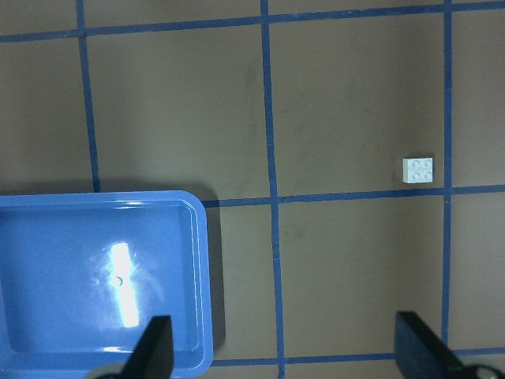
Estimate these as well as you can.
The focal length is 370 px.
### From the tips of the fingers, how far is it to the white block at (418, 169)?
about 388 mm

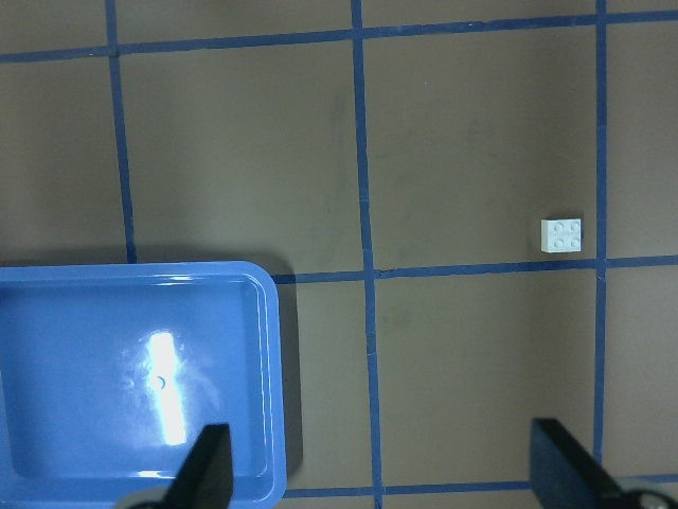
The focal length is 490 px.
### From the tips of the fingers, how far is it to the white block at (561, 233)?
about 389 mm

